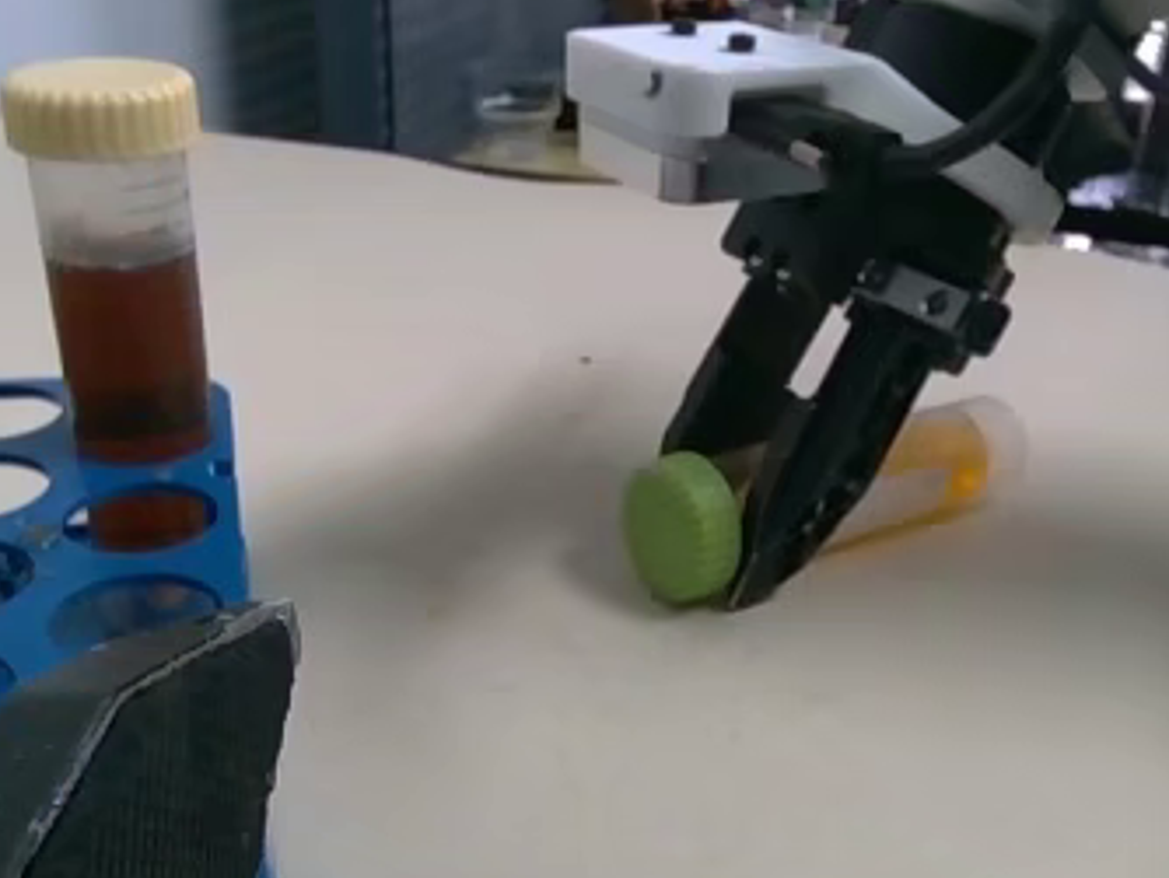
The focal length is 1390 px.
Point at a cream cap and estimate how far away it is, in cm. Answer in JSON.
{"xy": [71, 106], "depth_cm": 24.2}
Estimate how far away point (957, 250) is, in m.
0.301
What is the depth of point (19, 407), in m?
0.324
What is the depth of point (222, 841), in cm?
8.5
